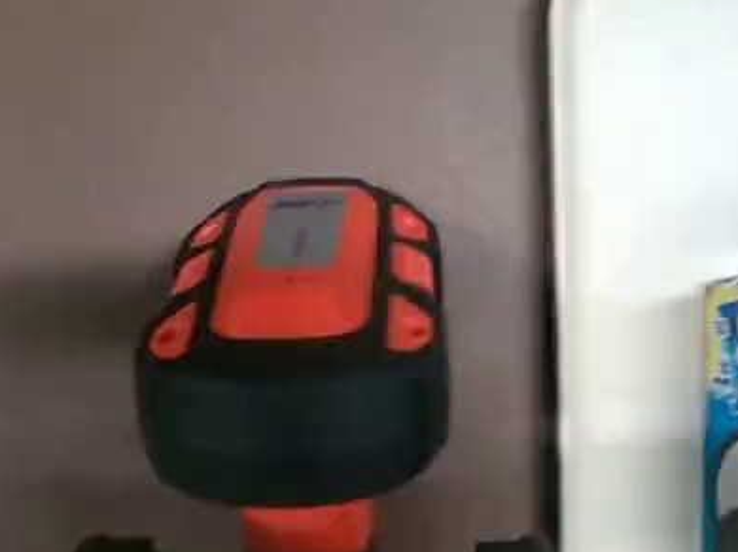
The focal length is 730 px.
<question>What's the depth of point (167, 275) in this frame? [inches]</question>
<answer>9.0</answer>
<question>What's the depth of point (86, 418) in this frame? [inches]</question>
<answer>9.1</answer>
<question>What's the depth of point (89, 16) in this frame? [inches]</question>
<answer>8.9</answer>
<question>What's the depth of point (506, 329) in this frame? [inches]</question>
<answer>9.0</answer>
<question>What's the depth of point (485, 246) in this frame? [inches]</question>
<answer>9.0</answer>
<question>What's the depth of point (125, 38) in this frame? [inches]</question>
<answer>8.9</answer>
